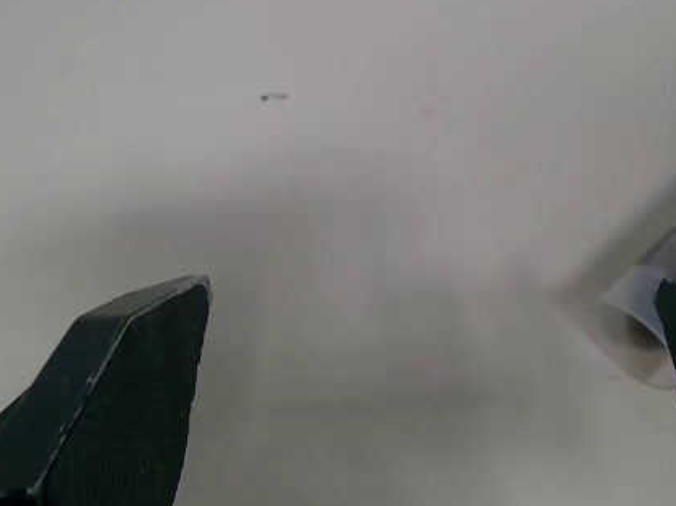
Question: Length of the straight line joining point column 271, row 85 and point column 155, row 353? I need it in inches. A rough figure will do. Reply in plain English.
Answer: I get 7 inches.

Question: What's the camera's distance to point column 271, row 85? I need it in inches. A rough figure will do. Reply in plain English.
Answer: Somewhere near 9 inches.

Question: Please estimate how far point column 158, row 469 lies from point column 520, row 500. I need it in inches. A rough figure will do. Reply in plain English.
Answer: approx 3 inches

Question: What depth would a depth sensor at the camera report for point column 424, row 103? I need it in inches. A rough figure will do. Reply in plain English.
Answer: The depth is 9 inches.

